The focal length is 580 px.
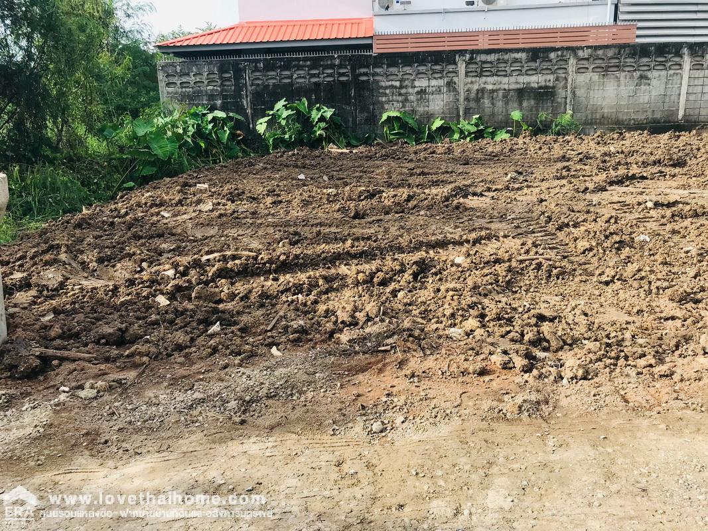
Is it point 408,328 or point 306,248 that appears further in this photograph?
point 306,248

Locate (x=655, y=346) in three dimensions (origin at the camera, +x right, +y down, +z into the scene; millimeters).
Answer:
(1717, 460, 3330)

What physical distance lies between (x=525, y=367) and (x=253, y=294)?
1958mm

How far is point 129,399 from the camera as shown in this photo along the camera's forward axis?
296cm

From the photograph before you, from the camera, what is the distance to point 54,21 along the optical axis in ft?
25.9

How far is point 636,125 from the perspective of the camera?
10125mm

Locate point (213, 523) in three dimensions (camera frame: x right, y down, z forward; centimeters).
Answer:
(-51, 94, 213)

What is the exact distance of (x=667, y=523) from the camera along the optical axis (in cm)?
204

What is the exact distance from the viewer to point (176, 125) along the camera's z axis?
9148 mm

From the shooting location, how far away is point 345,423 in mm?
2744

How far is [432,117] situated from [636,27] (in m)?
5.86

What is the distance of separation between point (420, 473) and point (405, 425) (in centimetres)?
36

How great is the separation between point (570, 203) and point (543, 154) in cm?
237

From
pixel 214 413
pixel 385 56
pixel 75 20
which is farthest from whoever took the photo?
pixel 385 56

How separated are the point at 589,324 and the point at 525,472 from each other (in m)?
1.56

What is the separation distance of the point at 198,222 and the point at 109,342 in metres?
2.60

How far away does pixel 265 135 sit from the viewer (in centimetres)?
985

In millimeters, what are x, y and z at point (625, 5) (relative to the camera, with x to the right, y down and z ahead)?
(5960, -5705, 12828)

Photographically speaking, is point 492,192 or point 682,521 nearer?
point 682,521

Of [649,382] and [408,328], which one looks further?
[408,328]

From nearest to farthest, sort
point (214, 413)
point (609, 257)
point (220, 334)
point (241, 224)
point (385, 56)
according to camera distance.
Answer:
point (214, 413) < point (220, 334) < point (609, 257) < point (241, 224) < point (385, 56)

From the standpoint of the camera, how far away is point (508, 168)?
7.72m

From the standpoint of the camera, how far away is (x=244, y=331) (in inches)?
145
